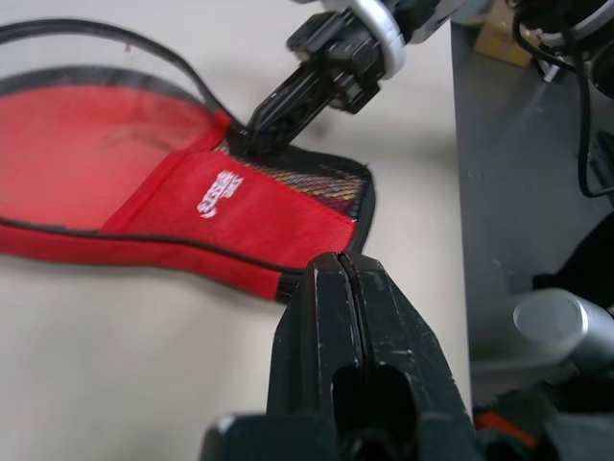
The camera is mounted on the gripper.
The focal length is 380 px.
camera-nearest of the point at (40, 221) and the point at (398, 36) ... The point at (40, 221)
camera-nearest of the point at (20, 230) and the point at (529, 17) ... The point at (20, 230)
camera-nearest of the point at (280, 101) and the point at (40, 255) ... The point at (40, 255)
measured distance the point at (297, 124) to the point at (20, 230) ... 0.156 m
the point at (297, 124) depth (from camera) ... 0.236 m
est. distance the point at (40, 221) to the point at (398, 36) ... 0.217 m
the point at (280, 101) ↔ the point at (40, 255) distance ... 0.151 m
